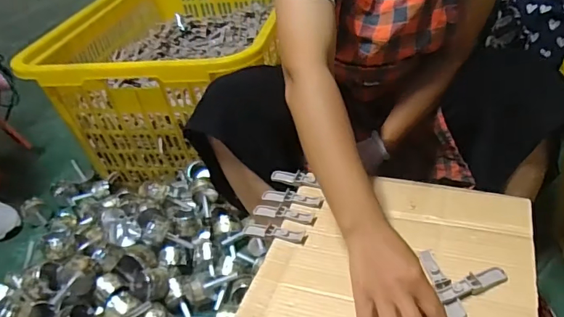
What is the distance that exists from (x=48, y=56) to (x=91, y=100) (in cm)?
17.7

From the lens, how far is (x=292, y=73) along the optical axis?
57.0cm

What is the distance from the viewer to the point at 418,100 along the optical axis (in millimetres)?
753

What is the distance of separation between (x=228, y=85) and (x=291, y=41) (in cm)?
18.3

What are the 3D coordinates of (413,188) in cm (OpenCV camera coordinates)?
(20.7, 4.7, 67.7)

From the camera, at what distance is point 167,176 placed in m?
1.184

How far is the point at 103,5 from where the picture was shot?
53.53 inches

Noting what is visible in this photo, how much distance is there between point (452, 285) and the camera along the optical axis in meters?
0.517

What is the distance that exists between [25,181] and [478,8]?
4.436 feet

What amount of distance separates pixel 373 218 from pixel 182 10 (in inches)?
55.61

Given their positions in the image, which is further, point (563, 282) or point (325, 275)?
point (563, 282)

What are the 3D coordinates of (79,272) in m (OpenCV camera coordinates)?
(-0.367, 0.209, 0.831)

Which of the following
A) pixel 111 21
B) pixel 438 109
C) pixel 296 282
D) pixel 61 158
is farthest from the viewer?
pixel 61 158

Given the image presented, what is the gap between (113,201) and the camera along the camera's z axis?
1.123m

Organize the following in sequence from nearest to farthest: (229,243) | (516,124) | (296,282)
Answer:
(296,282), (516,124), (229,243)

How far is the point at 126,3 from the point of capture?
4.807 feet

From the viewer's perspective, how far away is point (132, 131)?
111.6 centimetres

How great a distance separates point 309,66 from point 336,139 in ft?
0.340

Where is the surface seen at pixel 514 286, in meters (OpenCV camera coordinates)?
(0.283, 0.155, 0.514)

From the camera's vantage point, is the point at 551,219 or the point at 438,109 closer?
the point at 438,109

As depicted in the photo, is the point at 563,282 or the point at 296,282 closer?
the point at 296,282

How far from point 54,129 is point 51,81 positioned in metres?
0.662

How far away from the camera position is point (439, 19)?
670 millimetres
